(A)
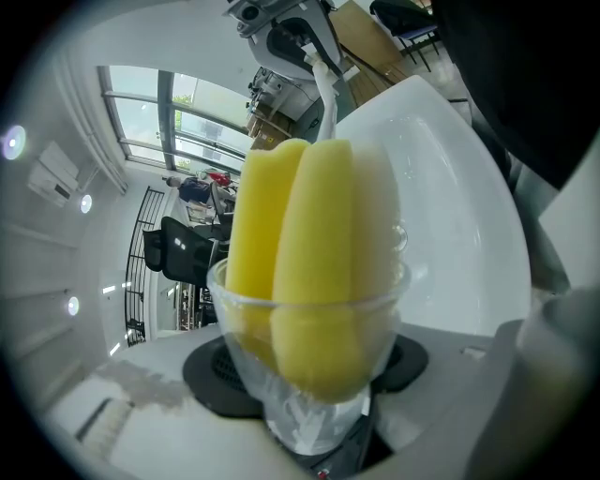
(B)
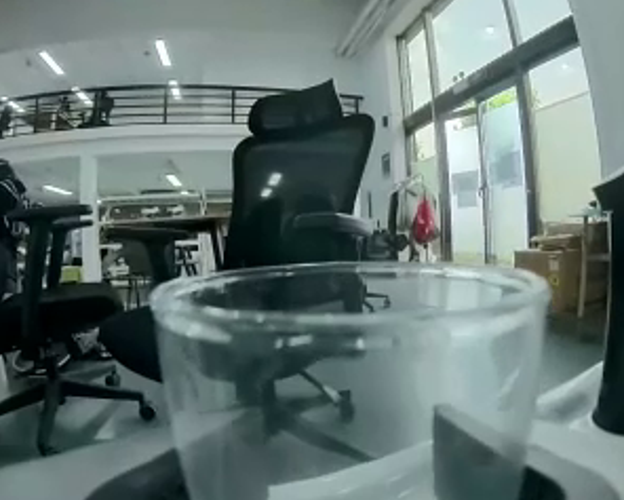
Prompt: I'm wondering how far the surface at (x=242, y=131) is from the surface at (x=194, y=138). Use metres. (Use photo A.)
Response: 1.27 metres

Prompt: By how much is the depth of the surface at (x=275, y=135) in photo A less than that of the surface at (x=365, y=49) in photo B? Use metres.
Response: 3.55 metres

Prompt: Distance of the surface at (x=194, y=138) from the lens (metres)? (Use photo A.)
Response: 2.36 metres

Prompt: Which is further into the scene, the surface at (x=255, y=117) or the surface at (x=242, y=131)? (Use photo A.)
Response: the surface at (x=242, y=131)

